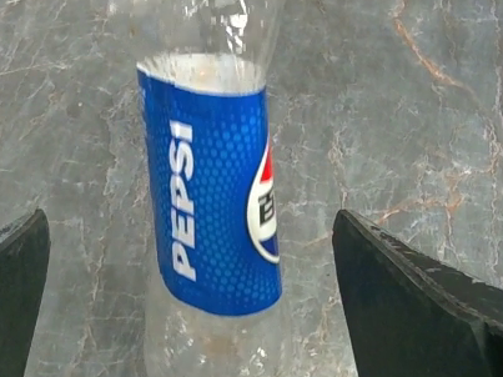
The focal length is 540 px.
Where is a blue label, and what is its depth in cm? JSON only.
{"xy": [206, 130], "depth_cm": 15.2}
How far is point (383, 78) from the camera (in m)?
0.40
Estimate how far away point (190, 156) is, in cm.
15.5
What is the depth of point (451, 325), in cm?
8.1
